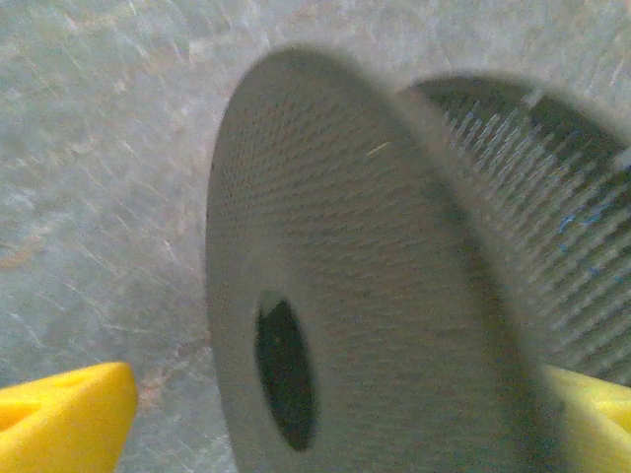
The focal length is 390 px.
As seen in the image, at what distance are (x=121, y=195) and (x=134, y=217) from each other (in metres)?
0.014

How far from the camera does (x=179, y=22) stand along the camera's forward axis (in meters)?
0.244

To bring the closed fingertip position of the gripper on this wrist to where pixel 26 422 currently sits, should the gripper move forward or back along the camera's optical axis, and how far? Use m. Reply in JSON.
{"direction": "back", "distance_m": 0.026}

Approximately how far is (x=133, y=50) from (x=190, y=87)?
1.50 inches

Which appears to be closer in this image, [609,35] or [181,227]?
[181,227]

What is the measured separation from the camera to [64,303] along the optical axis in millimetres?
204

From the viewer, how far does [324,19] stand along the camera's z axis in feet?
0.927

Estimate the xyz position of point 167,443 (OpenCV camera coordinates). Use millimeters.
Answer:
(-79, 114, 213)

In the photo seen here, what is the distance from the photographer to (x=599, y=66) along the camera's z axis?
15.39 inches

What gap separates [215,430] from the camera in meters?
0.222

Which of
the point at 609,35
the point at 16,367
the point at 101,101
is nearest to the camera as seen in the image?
the point at 16,367

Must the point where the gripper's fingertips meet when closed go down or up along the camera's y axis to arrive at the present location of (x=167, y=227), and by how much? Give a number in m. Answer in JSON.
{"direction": "up", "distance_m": 0.041}

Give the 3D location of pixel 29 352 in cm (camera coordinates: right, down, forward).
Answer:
(-14.4, 5.9, 19.6)

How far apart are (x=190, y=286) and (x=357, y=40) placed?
0.706 ft

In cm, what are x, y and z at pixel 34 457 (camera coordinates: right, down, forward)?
(-4.7, 3.7, 6.5)

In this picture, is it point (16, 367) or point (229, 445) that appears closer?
point (16, 367)

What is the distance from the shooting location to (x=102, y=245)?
0.700 feet

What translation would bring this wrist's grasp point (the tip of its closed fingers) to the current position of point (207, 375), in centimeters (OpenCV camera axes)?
(-6.1, 4.6, 13.1)

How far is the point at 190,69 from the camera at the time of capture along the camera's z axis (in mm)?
243

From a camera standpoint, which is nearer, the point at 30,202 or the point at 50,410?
the point at 50,410

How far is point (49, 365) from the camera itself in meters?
0.198

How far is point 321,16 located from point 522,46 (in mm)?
200

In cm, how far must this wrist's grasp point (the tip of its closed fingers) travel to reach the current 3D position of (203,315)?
14.9

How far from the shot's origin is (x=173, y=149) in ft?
0.766

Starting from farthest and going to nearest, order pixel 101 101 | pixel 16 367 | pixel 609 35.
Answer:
1. pixel 609 35
2. pixel 101 101
3. pixel 16 367

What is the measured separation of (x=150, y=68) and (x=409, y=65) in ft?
0.631

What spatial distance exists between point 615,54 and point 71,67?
1.641ft
